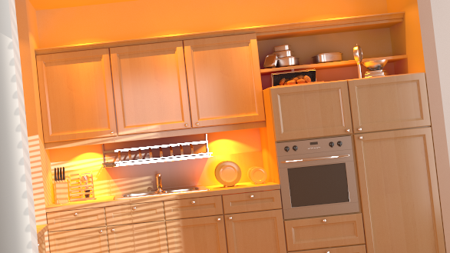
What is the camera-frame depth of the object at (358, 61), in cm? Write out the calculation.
Opposite edges: (357, 44), (359, 78)
Actual span across the view ≈ 26.9 cm
Apparent span = √((359 − 357)² + (78 − 44)²) = 34 px
Focal length ≈ 680 px
Depth = focal length × actual span / apparent span = 680 × 26.9 / 34 = 538.0 cm
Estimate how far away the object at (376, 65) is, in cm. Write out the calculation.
Opposite edges: (362, 63), (387, 61)
Actual span across the view ≈ 19.4 cm
Apparent span = √((387 − 362)² + (63 − 61)²) = 25 px
Depth = focal length × actual span / apparent span = 680 × 19.4 / 25 = 527.7 cm
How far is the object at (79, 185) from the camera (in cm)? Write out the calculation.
Opposite edges: (81, 173), (81, 200)
Actual span across the view ≈ 22.8 cm
Apparent span = 200 − 173 = 27 px
Depth = focal length × actual span / apparent span = 680 × 22.8 / 27 = 574.2 cm
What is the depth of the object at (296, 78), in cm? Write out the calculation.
Opposite edges: (271, 79), (316, 76)
Actual span across the view ≈ 35.7 cm
Apparent span = √((316 − 271)² + (79 − 76)²) = 45 px
Depth = focal length × actual span / apparent span = 680 × 35.7 / 45 = 539.5 cm
